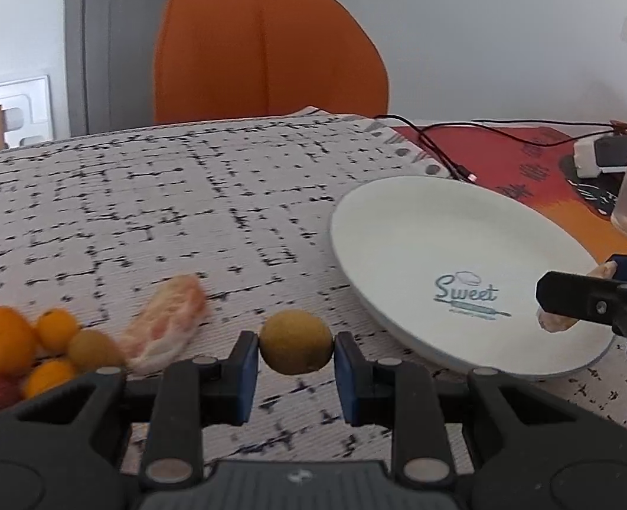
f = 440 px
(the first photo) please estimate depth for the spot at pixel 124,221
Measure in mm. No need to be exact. I'd estimate 304 mm.
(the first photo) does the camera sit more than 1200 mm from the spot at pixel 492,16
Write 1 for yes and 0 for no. 0
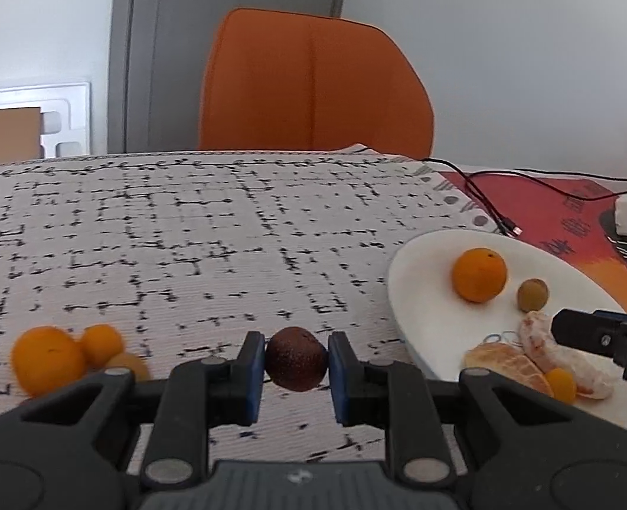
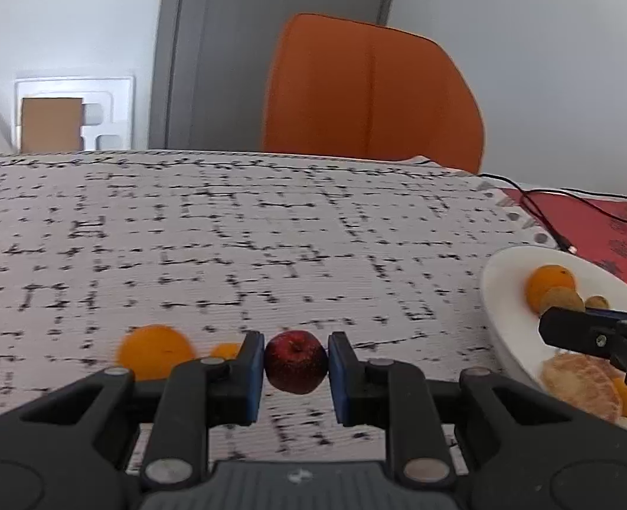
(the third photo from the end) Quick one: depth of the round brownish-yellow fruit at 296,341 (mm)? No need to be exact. 146 mm or so.
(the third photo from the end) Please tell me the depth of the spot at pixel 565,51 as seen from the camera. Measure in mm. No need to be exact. Depth: 721 mm.
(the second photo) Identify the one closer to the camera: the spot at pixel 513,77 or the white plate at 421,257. The white plate at 421,257 is closest.
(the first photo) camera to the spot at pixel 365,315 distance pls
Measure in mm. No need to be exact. 265 mm.
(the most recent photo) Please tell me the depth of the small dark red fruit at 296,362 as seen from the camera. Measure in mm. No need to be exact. I'd estimate 133 mm.
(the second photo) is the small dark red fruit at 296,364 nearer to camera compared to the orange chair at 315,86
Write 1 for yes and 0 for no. 1
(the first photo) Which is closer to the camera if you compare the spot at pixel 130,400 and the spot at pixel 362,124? Going with the spot at pixel 130,400.
